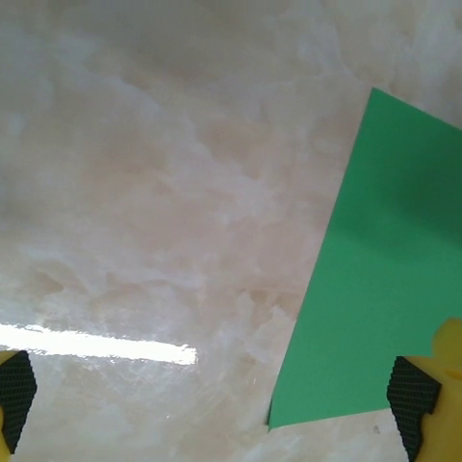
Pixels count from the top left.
Q1. Along the gripper's forward direction, how far do the fingertips have left to the green sheet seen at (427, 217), in inches? Number only.
A1. 5.4

Q2. how far left or right do the fingers have to go to be in line with the green sheet
Give it in inches. Number only. Positive means right.
A2. 5.1

